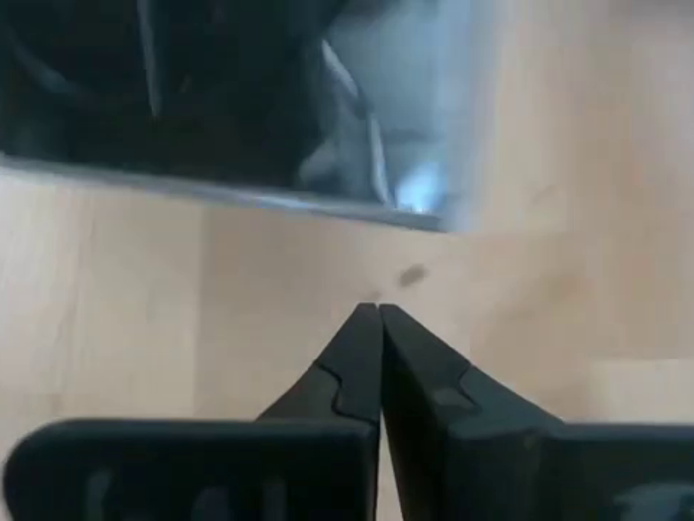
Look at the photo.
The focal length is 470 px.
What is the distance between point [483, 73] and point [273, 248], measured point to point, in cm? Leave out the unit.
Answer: 11.7
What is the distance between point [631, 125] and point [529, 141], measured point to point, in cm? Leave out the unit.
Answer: 4.4
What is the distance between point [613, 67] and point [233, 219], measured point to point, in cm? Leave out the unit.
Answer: 17.5
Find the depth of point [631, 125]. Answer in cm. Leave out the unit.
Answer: 19.6
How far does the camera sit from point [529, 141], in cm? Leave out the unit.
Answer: 19.2
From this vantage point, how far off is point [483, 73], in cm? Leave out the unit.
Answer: 20.0
